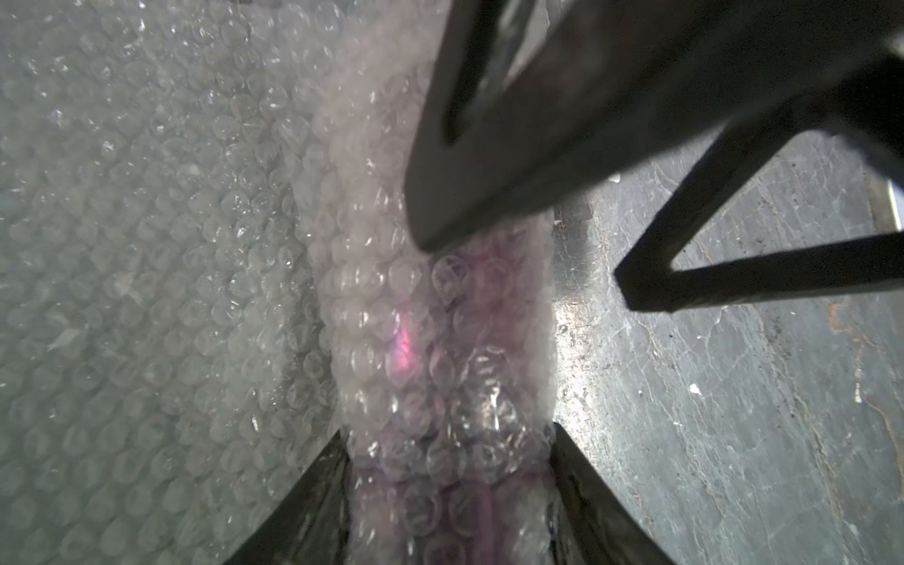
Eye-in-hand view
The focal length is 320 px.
Relative to my gripper, is the bubble wrap near [167, 389] on the left or the right?
Answer: left
how much further does the gripper need to advance to be level with the bubble wrap near [167, 389]
In centimeters, please.
Answer: 1.8
